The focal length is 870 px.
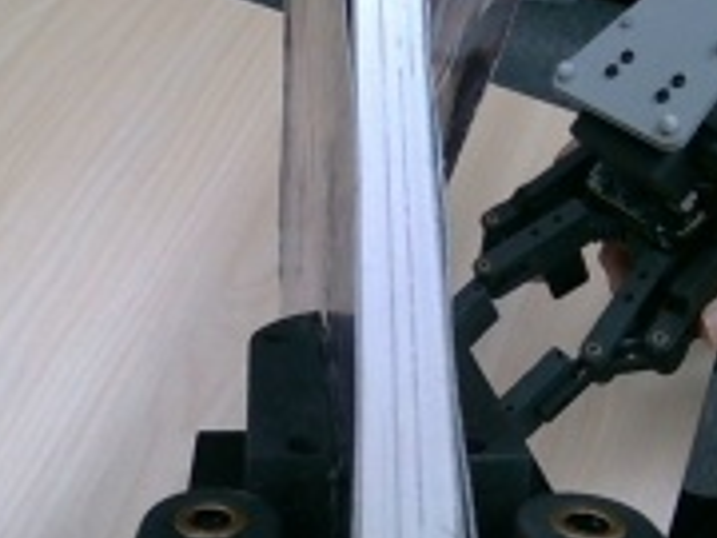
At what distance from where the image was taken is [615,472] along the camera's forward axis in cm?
45.3

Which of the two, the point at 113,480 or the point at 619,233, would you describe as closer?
the point at 619,233

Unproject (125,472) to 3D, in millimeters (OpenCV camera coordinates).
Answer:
(-120, 104, 428)

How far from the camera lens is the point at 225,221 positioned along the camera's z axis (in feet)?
1.70

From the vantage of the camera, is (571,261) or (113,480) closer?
(571,261)

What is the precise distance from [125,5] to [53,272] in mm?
223

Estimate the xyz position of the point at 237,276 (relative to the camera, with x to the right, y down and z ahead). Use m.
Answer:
(-0.071, 0.005, 0.498)

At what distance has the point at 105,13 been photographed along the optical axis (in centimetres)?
60.5

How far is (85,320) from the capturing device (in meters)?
0.47

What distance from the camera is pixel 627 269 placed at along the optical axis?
1.161ft

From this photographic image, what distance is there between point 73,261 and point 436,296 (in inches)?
17.73

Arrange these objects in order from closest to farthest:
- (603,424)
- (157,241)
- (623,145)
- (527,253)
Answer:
(623,145) < (527,253) < (603,424) < (157,241)

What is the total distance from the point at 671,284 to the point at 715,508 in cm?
26.0

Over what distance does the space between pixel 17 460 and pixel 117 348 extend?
80 mm

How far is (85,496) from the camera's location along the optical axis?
42.0 cm

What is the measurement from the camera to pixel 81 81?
0.57 metres

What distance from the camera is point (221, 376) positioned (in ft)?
1.52

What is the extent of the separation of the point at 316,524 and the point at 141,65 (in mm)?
545

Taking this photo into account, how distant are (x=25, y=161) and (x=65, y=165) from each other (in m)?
0.03

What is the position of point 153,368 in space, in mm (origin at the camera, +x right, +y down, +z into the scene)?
(-112, 55, 462)

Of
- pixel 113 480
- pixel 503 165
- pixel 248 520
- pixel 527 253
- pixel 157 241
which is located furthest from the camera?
pixel 503 165

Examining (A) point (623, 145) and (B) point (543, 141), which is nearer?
(A) point (623, 145)

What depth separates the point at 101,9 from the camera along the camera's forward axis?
23.89 inches
